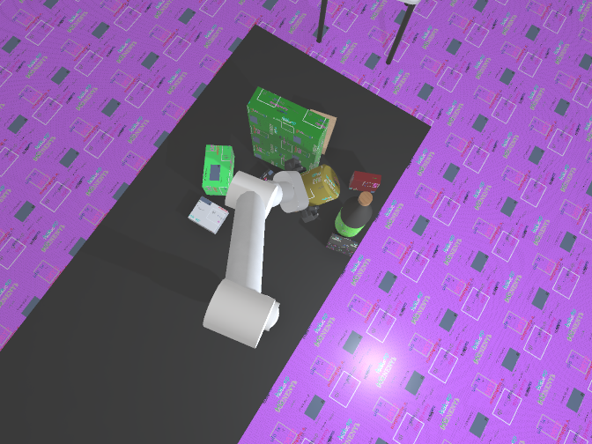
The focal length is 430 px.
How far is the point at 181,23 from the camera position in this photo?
2243 mm

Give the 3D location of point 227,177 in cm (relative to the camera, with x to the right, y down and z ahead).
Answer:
(-19.2, -12.5, 120.0)

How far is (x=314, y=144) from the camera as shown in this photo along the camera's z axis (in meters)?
1.024

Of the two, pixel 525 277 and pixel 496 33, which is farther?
pixel 496 33

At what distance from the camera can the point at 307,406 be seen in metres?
1.833

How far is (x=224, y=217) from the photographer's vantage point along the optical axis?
1.231m

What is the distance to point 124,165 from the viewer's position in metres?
2.052

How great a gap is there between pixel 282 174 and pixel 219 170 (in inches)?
12.94

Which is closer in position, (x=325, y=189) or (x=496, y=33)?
(x=325, y=189)

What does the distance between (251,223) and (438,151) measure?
1.652 metres

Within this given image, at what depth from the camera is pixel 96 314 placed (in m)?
1.178

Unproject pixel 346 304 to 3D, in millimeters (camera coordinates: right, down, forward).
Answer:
(228, 372, 1939)

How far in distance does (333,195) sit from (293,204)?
0.118 meters

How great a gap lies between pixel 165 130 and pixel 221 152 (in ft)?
3.332

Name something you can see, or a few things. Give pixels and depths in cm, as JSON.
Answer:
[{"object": "box", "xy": [342, 244], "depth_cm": 116.7}, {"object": "bottle", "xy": [353, 215], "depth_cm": 104.7}]

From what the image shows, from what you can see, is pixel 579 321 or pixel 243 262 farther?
pixel 579 321

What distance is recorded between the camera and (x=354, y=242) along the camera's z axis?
1.169 meters

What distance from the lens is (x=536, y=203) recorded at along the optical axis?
2085 millimetres
